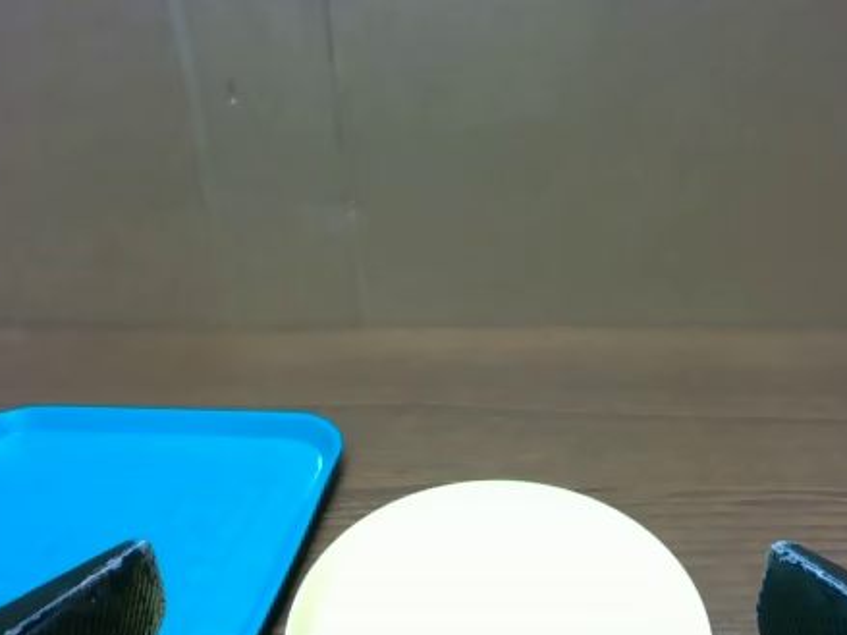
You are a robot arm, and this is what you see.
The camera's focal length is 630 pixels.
Is the light blue plate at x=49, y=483 located on the left relative to the gripper in this image?
a: Yes
b: No
a
Along the approach direction, how far is the light blue plate past the fingertips?
a: 10.4 in
b: 5.4 in
a
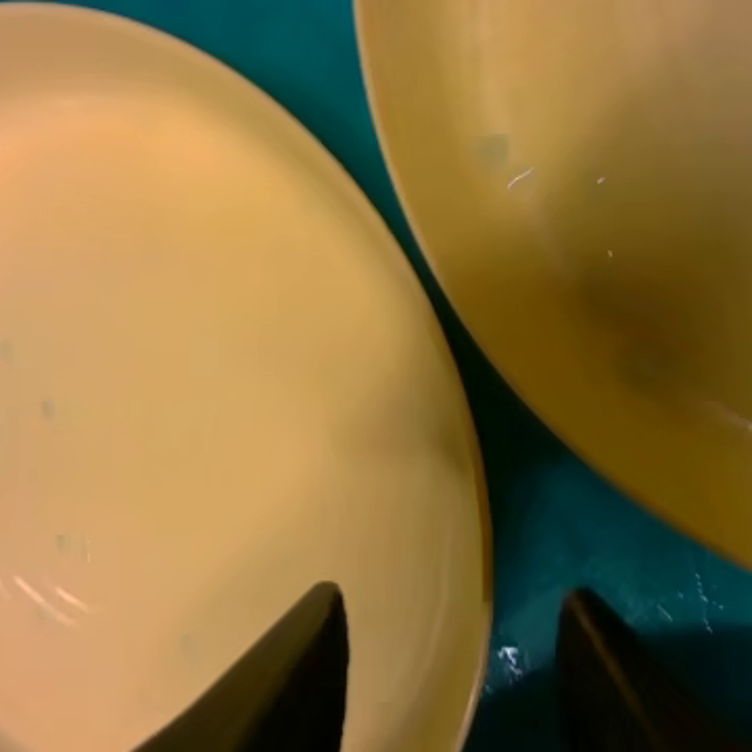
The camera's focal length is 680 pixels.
Is the yellow plate at x=128, y=431 located on the left relative to the gripper in this image?
a: Yes
b: No
a
Along the approach direction, how far is the yellow plate at x=128, y=431 past the fingertips?
a: 3.6 in
b: 2.3 in
b
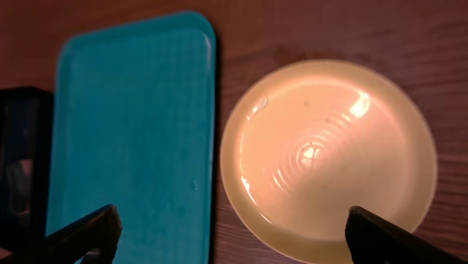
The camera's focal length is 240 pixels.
Is the light blue plate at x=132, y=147 located on the left relative to the gripper in this image?
a: Yes
b: No
a
Along the approach direction, how far is the light blue plate past the fingertips?
a: 20.6 in
b: 8.7 in
c: 13.4 in
d: 31.7 in
b
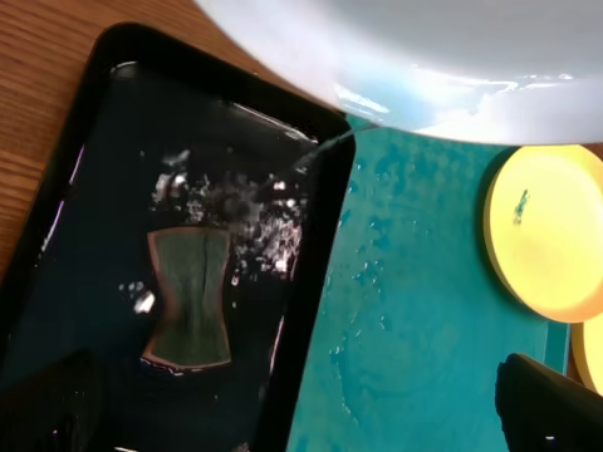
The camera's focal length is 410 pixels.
Is the black tray at x=166, y=101 located on the left relative to the gripper in this image?
a: Yes
b: No
a
Along the approach direction, how far is the black tray at x=166, y=101 past the fingertips?
a: 1.2 in
b: 4.6 in
c: 2.3 in
d: 9.0 in
d
